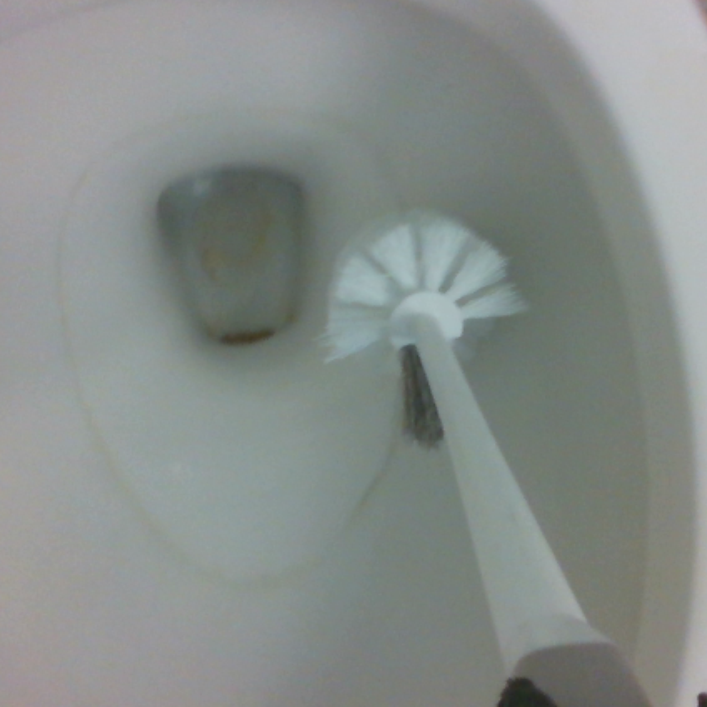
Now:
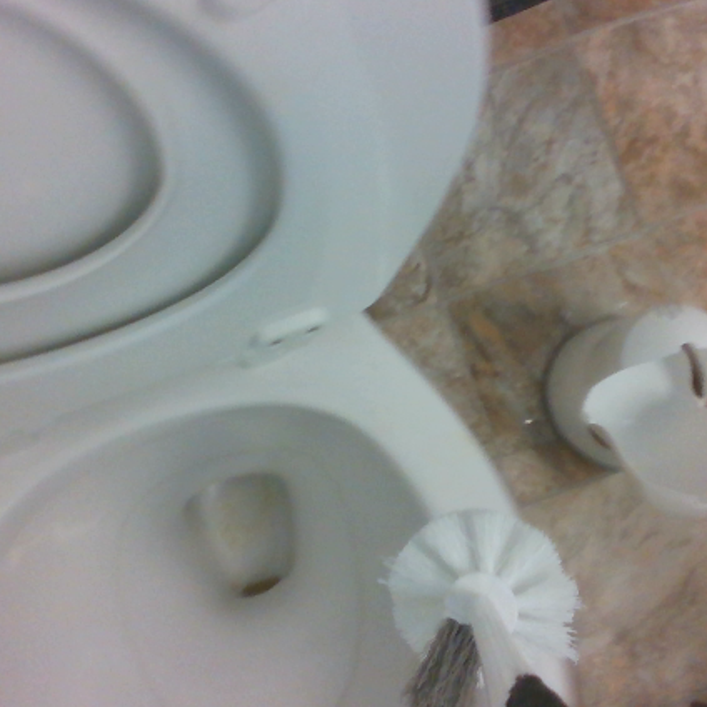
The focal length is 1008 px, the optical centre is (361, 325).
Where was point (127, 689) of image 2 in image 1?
[52, 424]
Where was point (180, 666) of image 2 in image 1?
[130, 410]
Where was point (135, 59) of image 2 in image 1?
out of view
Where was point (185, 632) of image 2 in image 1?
[141, 368]
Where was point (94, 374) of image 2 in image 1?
out of view
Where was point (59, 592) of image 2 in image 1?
out of view
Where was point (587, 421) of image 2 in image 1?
hidden
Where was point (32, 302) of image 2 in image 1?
out of view
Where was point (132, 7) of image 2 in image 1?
out of view
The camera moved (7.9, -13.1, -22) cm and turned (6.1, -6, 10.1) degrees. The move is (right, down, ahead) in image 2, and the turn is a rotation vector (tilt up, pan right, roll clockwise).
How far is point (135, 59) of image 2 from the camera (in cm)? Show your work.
Match in image 1: out of view, so can't triangulate
Depth by eye ≈ 33.2 cm
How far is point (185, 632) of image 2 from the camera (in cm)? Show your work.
Match in image 1: (141, 368)
Lens distortion: small
With the camera's turn undone = (141, 368) rotated by (-6.1, 6, -10.1) degrees = (267, 503)
Shift in y = 503 − 632 = -129 px
Pixels from centre = 503 − 325 = 178 px
Depth = (focal length × move down − pixels from centre × move ahead) / shift = (1008 × (-13.1) − 178 × (-22)) / (-129) = (-13204.8 − (-3916)) / (-129) = -9288.8 / (-129) = 72.0 cm
